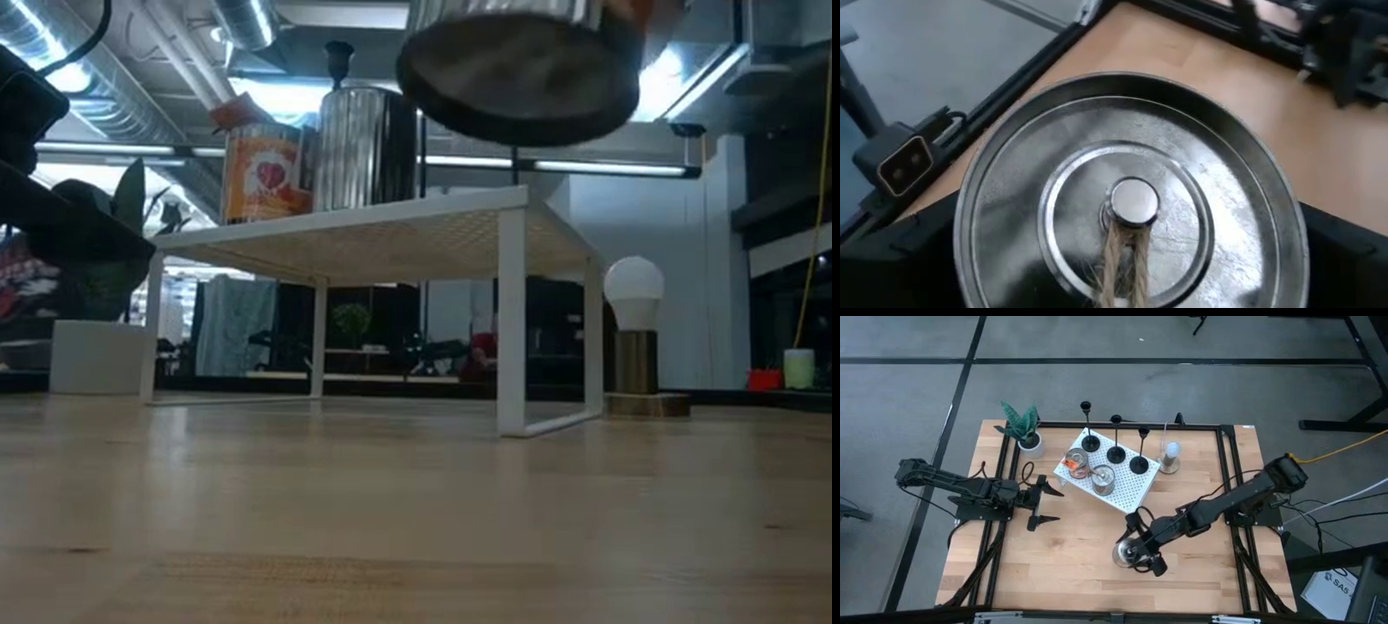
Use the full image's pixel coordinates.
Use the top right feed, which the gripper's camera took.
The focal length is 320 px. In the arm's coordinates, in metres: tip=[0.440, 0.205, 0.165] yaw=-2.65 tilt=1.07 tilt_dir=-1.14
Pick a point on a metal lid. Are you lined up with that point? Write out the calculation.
Metal lid: at (1131, 204)
Going straight down, the gripper lands at: (1116, 189)
Error right in the picture ≈ -0.002 m
Error up in the picture ≈ -0.021 m
Picture right, in the arm's axes = (cos(yaw), sin(yaw)) = (cos(-2.65), sin(-2.65)) = (-0.882, -0.472)
Picture up, in the arm's axes = (-sin(yaw), cos(yaw)) = (0.472, -0.882)
Move = error right × picture right + error up × picture up = -0.002 × (-0.882, -0.472) + (-0.021) × (0.472, -0.882) = (-0.008, 0.019) m
Goal = tip + move = (0.440, 0.205) + (-0.008, 0.019) = (0.432, 0.224) m
Distance to move = √((-0.008)² + 0.019²) = 0.021 m
Lined up (within 0.02 m)? 0.021 ≥ 0.02, so no
